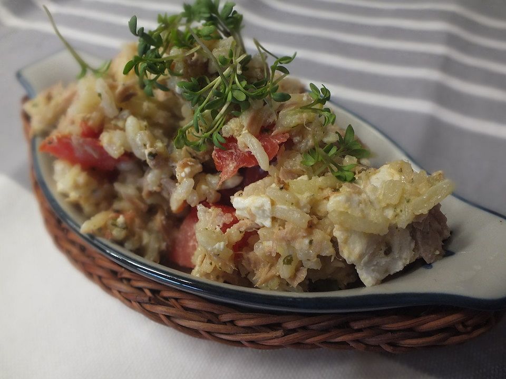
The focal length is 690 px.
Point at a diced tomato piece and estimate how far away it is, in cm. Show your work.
Pixel: (80, 152)
Edge pixels: (42, 141), (127, 158)
Span in the image = sqrt((127 - 42)^2 + (158 - 141)^2) = 87 px
Physical span: about 3.2 cm
Depth = focal length * physical span / span in the image = 690 * 3.2 / 87 = 25.4 cm
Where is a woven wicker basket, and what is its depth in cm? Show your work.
Pixel: (265, 324)
Edge pixels: (55, 243), (483, 331)
Span in the image = sqrt((483 - 55)^2 + (331 - 243)^2) = 437 px
Physical span: about 13.6 cm
Depth = focal length * physical span / span in the image = 690 * 13.6 / 437 = 21.5 cm
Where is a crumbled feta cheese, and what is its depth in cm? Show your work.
Pixel: (254, 208)
Edge pixels: (232, 199), (271, 216)
Span in the image = sqrt((271 - 232)^2 + (216 - 199)^2) = 43 px
Physical span: about 1.3 cm
Depth = focal length * physical span / span in the image = 690 * 1.3 / 43 = 20.9 cm
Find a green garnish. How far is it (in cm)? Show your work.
Pixel: (77, 56)
Edge pixels: (42, 6), (100, 76)
Span in the image = sqrt((100 - 42)^2 + (76 - 6)^2) = 91 px
Physical span: about 3.5 cm
Depth = focal length * physical span / span in the image = 690 * 3.5 / 91 = 26.5 cm
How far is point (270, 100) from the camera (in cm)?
23.0
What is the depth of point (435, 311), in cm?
20.9
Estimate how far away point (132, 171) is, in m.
0.26
